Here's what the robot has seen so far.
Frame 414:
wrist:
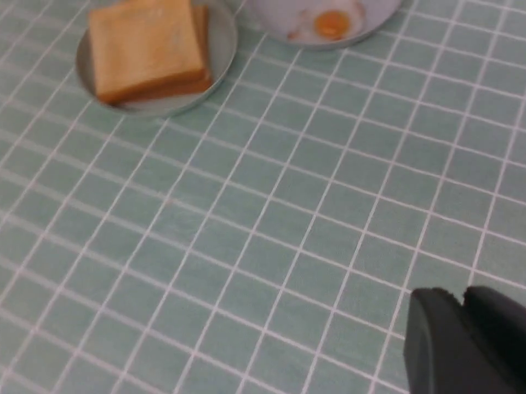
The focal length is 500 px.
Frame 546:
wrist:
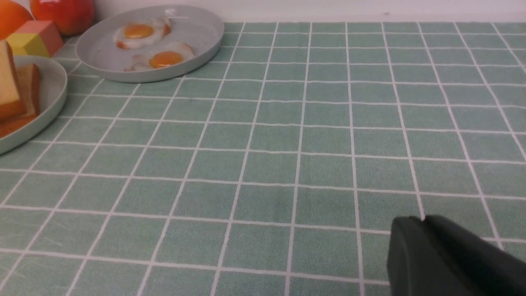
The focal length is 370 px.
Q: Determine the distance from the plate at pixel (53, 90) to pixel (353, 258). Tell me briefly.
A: About 15 in, straight-line.
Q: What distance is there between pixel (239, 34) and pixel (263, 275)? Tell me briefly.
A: ~15 in
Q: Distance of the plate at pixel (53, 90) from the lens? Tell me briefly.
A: Around 17 in.
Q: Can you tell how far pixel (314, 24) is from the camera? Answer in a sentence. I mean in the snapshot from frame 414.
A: The depth is 23 in.
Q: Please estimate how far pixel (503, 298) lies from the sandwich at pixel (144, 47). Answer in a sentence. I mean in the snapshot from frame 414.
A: It's about 20 in.
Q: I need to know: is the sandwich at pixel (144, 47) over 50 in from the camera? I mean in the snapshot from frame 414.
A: no
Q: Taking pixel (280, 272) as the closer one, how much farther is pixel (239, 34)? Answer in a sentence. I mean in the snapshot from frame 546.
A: My estimate is 11 in.
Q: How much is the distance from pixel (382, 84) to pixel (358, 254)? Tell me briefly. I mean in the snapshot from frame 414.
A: 8 in
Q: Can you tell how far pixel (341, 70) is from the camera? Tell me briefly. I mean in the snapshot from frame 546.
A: Somewhere near 18 in.
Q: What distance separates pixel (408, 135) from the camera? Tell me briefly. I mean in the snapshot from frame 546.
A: Looks like 14 in.
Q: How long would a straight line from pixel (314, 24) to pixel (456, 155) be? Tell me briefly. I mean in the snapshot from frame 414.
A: Close to 9 in.
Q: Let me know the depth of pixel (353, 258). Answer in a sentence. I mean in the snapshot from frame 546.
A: It's roughly 10 in from the lens.
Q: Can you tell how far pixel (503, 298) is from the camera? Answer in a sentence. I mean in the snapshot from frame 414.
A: That's 4 in.
